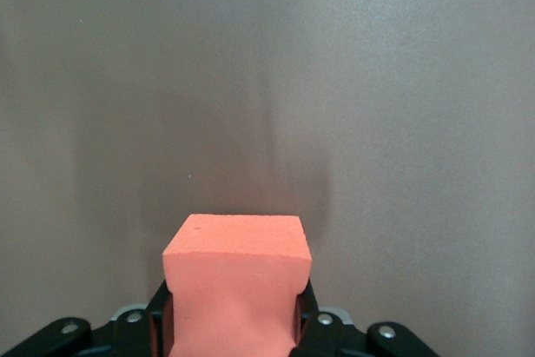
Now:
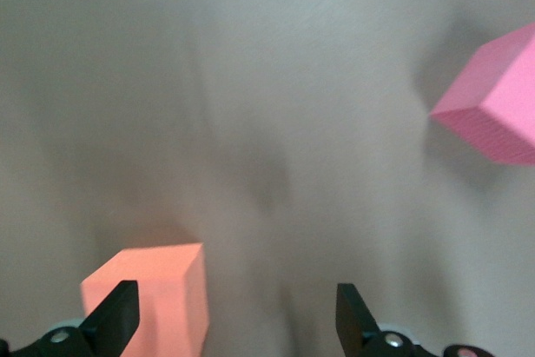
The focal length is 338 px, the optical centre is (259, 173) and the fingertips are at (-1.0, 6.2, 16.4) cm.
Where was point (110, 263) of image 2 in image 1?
[188, 230]
